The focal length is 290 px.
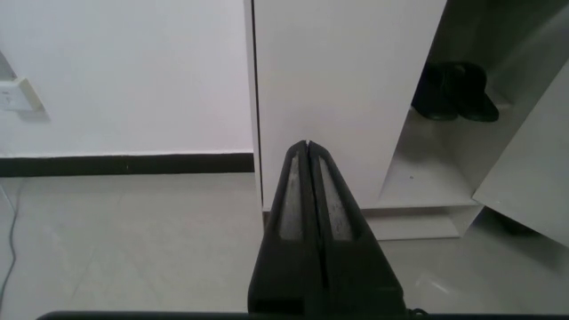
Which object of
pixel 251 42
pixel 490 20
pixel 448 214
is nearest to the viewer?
pixel 251 42

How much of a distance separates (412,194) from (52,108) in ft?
2.74

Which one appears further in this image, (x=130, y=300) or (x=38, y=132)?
(x=38, y=132)

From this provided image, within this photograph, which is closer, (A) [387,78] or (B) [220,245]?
(A) [387,78]

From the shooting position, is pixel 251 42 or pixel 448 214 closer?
pixel 251 42

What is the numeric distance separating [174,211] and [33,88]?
0.41 meters

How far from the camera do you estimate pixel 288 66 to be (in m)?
0.37

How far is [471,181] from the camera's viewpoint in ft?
2.04

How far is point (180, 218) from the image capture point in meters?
0.71

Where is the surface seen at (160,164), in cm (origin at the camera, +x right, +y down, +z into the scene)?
(-33.3, 0.5, 78.8)

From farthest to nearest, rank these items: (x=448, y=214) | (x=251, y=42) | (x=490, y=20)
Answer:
1. (x=448, y=214)
2. (x=490, y=20)
3. (x=251, y=42)

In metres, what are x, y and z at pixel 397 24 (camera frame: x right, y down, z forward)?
(0.136, -0.165, 0.347)

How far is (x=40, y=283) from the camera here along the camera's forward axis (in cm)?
60.1

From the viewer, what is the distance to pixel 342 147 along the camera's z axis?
46.6 centimetres

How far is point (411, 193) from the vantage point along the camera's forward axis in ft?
2.02

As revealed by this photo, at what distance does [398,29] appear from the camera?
351 mm

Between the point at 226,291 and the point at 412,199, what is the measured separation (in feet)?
1.40

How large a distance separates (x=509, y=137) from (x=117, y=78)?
78.8 cm

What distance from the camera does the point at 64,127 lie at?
0.71 m

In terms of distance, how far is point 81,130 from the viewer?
2.362 ft

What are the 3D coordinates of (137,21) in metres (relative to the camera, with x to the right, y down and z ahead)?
(-0.285, -0.275, 0.566)

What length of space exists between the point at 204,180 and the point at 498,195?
0.68m
